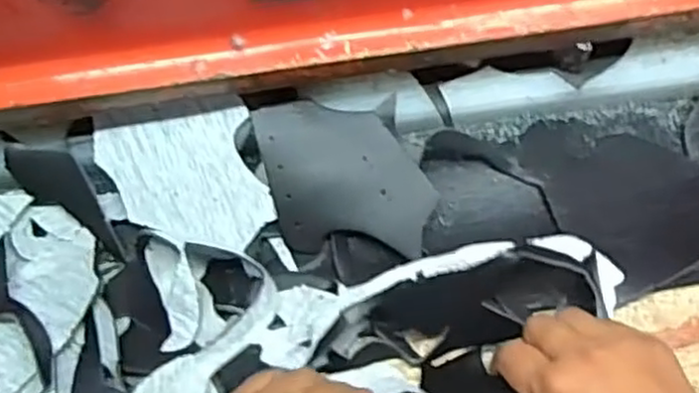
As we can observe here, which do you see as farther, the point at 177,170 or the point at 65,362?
the point at 177,170

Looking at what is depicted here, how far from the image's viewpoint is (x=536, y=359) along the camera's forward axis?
387 millimetres

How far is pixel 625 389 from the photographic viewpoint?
35.5cm

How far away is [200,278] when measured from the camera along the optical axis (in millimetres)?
471

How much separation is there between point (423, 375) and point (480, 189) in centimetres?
14.2

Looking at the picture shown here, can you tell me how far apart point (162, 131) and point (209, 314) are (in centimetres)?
13.0

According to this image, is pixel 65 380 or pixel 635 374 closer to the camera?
pixel 635 374

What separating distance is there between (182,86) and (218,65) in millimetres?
26

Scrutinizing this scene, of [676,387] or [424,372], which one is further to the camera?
[424,372]

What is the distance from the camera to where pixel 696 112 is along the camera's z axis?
52.5 centimetres

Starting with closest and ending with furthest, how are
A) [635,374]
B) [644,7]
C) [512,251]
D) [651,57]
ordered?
1. [635,374]
2. [512,251]
3. [644,7]
4. [651,57]

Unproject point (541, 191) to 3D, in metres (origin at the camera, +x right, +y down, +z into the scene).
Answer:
(0.136, -0.004, 0.506)

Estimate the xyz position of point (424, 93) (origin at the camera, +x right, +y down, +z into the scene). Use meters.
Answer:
(0.052, -0.071, 0.497)

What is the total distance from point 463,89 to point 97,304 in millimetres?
285

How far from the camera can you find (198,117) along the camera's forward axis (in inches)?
18.93

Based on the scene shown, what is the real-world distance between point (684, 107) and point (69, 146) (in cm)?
44.4

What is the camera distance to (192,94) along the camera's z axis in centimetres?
45.0

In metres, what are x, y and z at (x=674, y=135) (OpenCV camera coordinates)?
(0.241, -0.045, 0.531)

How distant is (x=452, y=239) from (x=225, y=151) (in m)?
0.17

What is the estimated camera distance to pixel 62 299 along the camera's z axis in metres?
0.45

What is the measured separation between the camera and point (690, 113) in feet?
1.74

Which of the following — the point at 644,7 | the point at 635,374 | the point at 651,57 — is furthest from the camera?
the point at 651,57

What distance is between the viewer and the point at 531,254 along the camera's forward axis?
42.3cm
